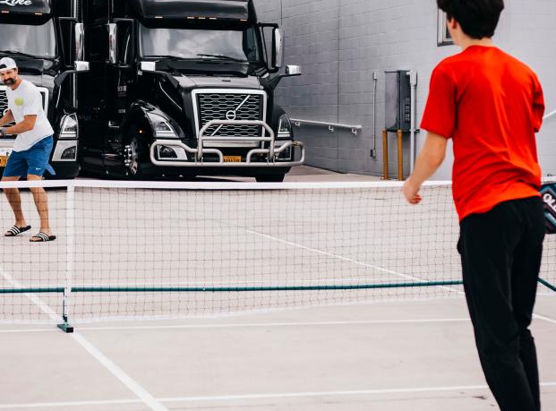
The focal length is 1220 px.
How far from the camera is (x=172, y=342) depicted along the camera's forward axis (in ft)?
24.8

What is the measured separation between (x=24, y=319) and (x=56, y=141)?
12.1m

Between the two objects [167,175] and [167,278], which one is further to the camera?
[167,175]

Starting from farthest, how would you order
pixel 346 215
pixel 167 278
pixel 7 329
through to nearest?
pixel 346 215, pixel 167 278, pixel 7 329

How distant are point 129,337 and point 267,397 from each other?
183 cm

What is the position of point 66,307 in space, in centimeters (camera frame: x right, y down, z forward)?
(-139, 67, 803)

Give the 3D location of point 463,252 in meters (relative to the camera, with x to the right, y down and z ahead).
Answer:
(0.73, 0.19, 4.82)

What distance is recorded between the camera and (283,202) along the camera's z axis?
1941cm

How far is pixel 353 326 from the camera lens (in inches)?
321

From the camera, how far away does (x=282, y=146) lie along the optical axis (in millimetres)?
20578

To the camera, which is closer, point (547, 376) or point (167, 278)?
point (547, 376)

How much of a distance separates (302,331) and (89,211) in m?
9.21

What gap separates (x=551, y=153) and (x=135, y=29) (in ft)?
23.9

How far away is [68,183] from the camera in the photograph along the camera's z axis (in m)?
8.54

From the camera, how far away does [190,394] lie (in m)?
6.19

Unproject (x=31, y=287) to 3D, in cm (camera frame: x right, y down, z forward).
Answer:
(-172, 58, 855)

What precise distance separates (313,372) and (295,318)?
1766 millimetres

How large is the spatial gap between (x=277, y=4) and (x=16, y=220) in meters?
16.7

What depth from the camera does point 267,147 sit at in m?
20.5

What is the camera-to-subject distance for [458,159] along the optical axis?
15.8 feet

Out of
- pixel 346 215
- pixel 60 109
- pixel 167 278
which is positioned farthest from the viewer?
pixel 60 109

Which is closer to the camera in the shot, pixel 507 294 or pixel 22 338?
pixel 507 294

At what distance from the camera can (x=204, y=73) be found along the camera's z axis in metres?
20.4
